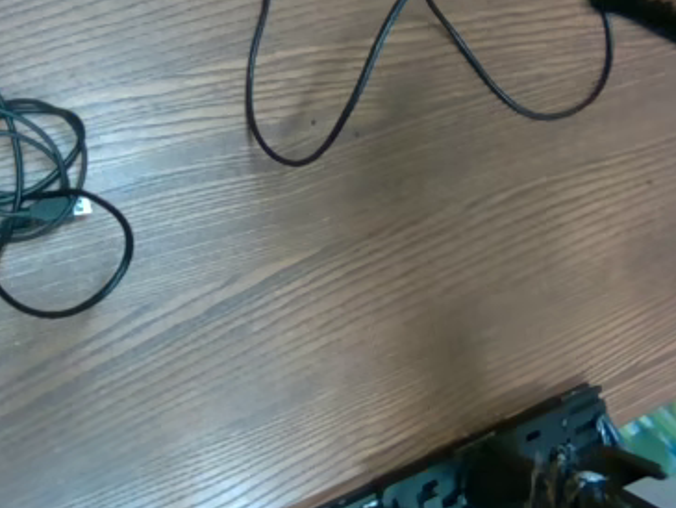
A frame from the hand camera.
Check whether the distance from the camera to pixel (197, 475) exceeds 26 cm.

yep

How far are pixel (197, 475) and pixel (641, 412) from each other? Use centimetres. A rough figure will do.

My estimate is 46 cm.

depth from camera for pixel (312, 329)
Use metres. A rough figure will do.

Its depth is about 0.50 m.

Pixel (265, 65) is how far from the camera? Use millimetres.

Maybe 489 mm.

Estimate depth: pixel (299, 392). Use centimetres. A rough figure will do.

Somewhere near 49 cm.

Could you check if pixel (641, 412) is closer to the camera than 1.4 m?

yep

